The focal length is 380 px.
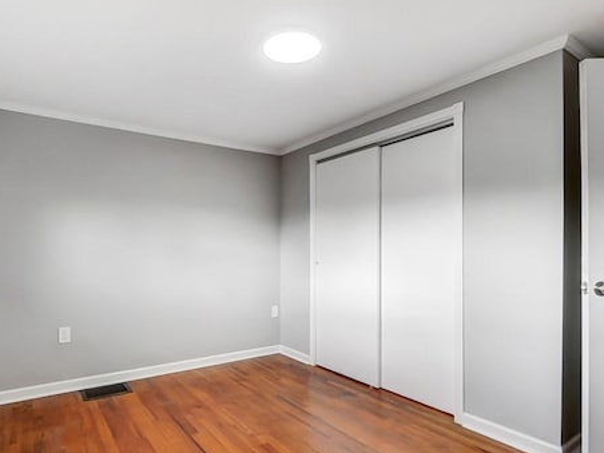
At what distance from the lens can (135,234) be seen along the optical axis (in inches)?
128

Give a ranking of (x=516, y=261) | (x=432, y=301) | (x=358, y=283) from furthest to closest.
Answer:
(x=358, y=283)
(x=432, y=301)
(x=516, y=261)

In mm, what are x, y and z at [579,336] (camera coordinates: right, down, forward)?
(1520, 613, 2192)

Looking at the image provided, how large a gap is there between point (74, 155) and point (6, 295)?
1.21 m

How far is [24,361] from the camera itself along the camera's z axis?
2665 mm

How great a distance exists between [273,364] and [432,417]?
1621 millimetres

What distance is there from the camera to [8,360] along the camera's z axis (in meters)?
2.60

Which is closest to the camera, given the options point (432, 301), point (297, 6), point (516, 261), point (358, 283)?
point (297, 6)

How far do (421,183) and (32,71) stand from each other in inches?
107

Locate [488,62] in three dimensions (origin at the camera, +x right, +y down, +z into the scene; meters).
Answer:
(1.09, -0.97, 2.40)

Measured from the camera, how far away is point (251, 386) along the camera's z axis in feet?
10.0

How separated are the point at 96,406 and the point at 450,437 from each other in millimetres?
2414

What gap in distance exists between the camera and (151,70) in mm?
2311

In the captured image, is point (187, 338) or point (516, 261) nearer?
point (516, 261)

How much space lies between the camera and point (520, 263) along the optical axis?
7.44 ft

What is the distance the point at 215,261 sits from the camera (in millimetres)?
3731

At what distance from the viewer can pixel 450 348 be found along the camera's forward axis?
2.64 meters

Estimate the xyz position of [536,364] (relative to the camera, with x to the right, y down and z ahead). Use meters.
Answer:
(1.29, 0.77, 2.18)

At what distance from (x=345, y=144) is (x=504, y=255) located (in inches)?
65.9

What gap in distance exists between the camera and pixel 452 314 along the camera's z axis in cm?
261

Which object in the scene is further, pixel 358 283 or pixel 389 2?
pixel 358 283

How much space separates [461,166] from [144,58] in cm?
207
